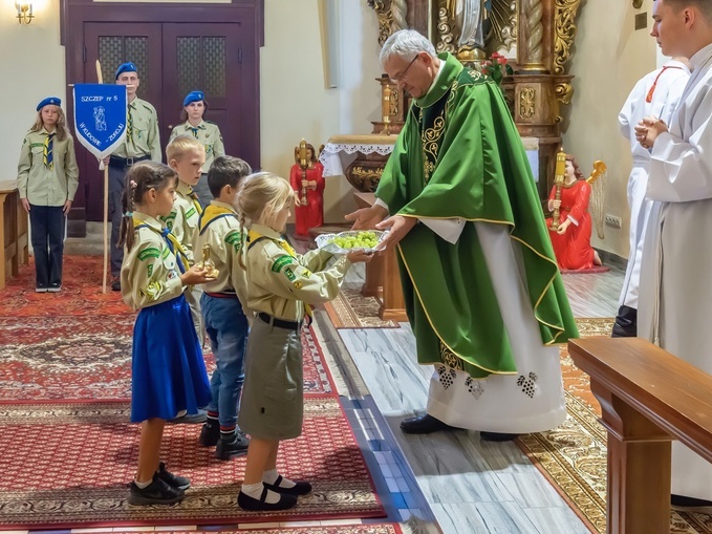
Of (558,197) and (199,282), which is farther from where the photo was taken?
(558,197)

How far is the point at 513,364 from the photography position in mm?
3782

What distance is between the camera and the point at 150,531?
10.8 ft

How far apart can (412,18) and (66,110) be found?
13.2 ft

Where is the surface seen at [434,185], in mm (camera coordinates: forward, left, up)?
(3715, -301, 313)

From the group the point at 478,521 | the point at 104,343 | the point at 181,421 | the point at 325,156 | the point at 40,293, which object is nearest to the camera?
the point at 478,521

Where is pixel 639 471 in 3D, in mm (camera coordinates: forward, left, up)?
(1899, -555, -400)

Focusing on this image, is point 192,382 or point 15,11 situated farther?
point 15,11

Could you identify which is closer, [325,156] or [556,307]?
[556,307]

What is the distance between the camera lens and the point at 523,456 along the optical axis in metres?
3.82

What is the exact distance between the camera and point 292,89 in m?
11.3

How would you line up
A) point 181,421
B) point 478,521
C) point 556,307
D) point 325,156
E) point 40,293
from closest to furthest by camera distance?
point 478,521 < point 556,307 < point 181,421 < point 40,293 < point 325,156

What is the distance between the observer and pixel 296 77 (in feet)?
36.9

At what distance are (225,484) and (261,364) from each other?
0.62 metres

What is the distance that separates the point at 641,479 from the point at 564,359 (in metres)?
3.71

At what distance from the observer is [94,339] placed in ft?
20.7

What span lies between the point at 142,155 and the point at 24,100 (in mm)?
3019

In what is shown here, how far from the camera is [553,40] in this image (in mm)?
9911

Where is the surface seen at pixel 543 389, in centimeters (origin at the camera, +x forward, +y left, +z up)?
(390, -75, -49)

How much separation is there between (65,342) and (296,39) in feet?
19.7

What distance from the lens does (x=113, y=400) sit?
492 cm

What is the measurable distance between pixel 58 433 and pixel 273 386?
1.48m

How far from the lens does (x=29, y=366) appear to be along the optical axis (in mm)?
5616
